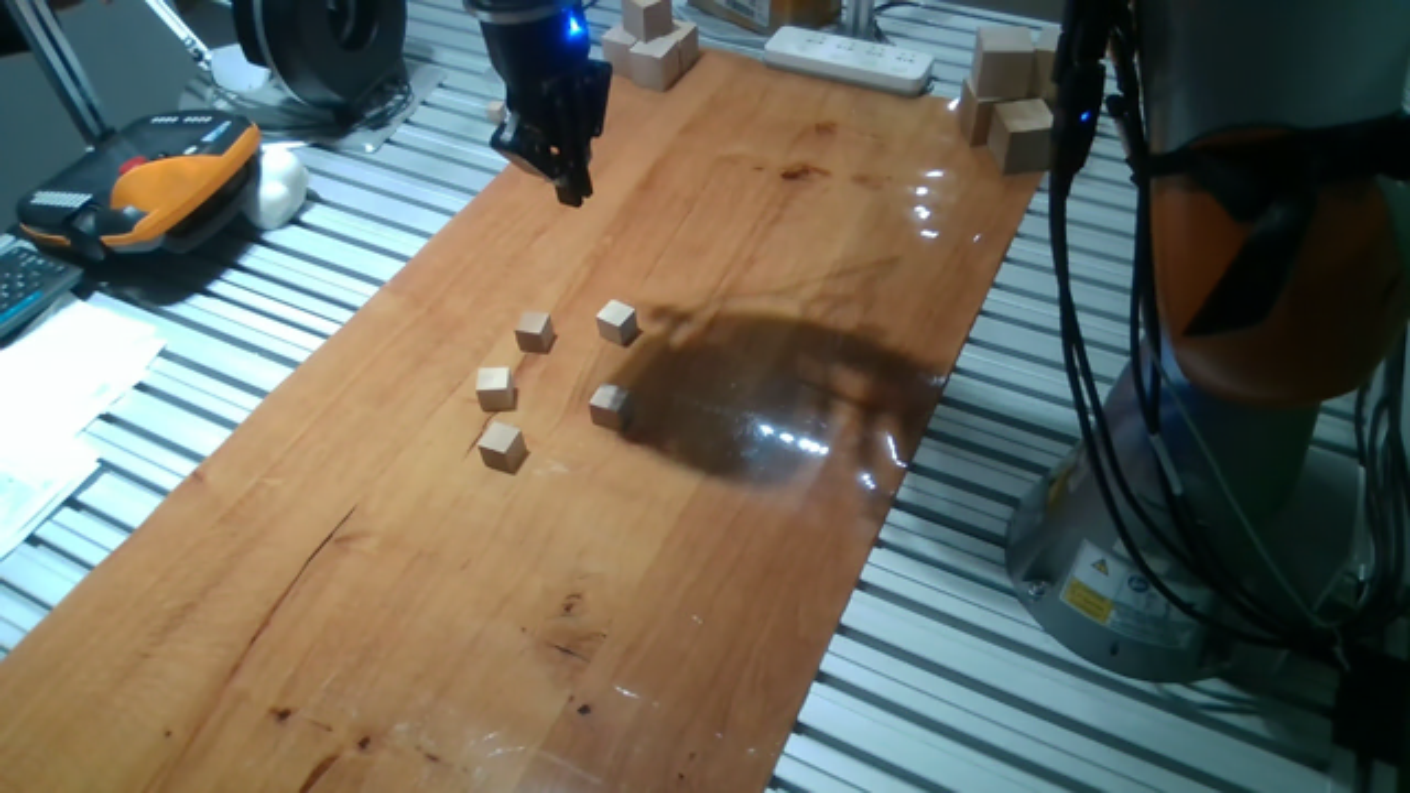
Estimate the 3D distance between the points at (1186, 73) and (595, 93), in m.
0.459
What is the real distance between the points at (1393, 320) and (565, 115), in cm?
54.8
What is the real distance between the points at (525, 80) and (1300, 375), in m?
0.523
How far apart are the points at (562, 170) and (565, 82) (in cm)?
7.0
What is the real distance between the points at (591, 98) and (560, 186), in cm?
7.3
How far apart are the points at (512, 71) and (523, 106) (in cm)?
2.6
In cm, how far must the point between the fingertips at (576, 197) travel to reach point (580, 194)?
1.5
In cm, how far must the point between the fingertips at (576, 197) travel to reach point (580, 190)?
1.7
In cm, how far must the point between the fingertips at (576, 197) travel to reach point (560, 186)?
2.5
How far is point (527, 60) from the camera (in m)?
0.710
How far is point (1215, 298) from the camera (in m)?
0.498
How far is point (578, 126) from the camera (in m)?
0.787
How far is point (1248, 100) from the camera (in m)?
0.462
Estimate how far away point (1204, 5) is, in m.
0.460
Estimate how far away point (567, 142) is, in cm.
78.0
